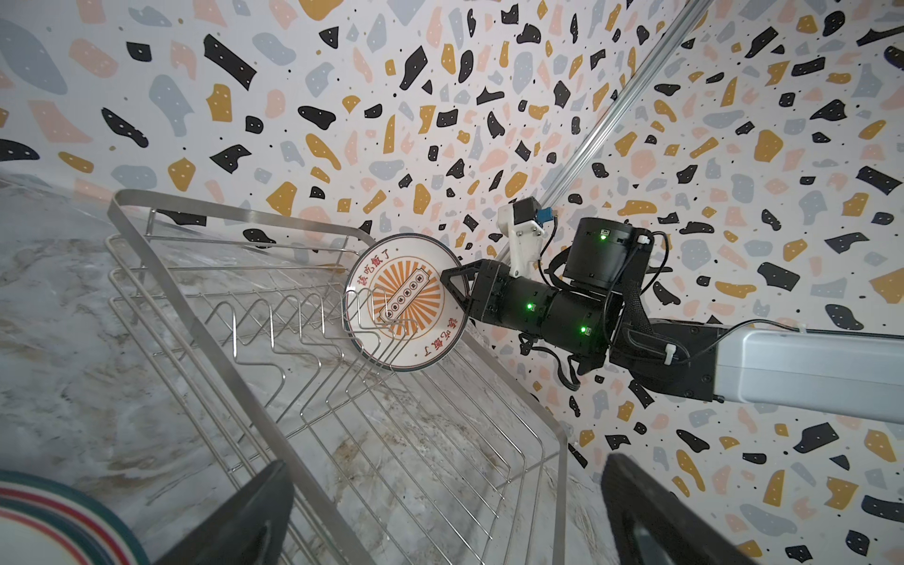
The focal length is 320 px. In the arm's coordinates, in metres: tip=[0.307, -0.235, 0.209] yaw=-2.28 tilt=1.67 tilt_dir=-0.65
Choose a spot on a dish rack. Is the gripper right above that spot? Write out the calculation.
Dish rack: at (425, 457)
Spot straight below the gripper: below the picture
Error right in the picture ≈ 0.111 m
Error up in the picture ≈ 0.228 m
Picture right, in the arm's axes = (cos(yaw), sin(yaw)) = (cos(-2.28), sin(-2.28)) = (-0.651, -0.759)
Picture up, in the arm's axes = (-sin(yaw), cos(yaw)) = (0.759, -0.651)
Move = error right × picture right + error up × picture up = 0.111 × (-0.651, -0.759) + 0.228 × (0.759, -0.651) = (0.101, -0.233) m
Target = tip + move = (0.307, -0.235) + (0.101, -0.233) = (0.408, -0.468) m
Distance to move = √(0.101² + (-0.233)²) = 0.254 m
Lined up (within 0.02 m)? 0.254 ≥ 0.02, so no
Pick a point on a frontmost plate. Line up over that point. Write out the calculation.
Frontmost plate: at (406, 318)
Spot straight below the gripper: below the picture
Error right in the picture ≈ 0.016 m
Error up in the picture ≈ 0.335 m
Picture right, in the arm's axes = (cos(yaw), sin(yaw)) = (cos(-2.28), sin(-2.28)) = (-0.651, -0.759)
Picture up, in the arm's axes = (-sin(yaw), cos(yaw)) = (0.759, -0.651)
Move = error right × picture right + error up × picture up = 0.016 × (-0.651, -0.759) + 0.335 × (0.759, -0.651) = (0.244, -0.230) m
Target = tip + move = (0.307, -0.235) + (0.244, -0.230) = (0.551, -0.465) m
Distance to move = √(0.244² + (-0.230)²) = 0.335 m
Lined up already (within 0.02 m)? 0.335 ≥ 0.02, so no
